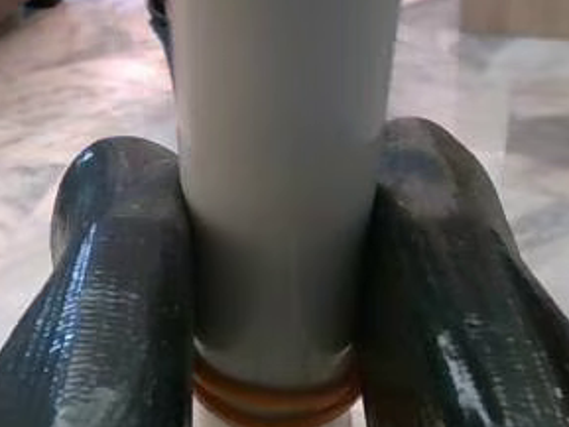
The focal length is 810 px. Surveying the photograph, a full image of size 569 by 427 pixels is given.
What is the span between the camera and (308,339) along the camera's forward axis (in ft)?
0.292

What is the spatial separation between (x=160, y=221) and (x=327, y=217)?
0.016 metres

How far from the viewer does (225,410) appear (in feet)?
0.311

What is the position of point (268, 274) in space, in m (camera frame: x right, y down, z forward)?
(-0.002, 0.006, 0.081)

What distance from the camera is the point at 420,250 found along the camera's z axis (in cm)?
7.7

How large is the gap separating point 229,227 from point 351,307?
0.019 meters

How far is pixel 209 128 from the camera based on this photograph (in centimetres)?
7.3

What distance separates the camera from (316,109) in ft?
0.231

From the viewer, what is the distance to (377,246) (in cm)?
8.4

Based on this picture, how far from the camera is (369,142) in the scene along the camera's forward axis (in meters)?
0.077

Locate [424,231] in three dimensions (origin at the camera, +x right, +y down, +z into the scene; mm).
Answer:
(13, 2, 79)

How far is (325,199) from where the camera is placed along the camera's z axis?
0.077 metres

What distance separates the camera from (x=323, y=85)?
2.72 inches

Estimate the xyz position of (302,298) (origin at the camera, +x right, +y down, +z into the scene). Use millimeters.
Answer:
(2, 8, 84)
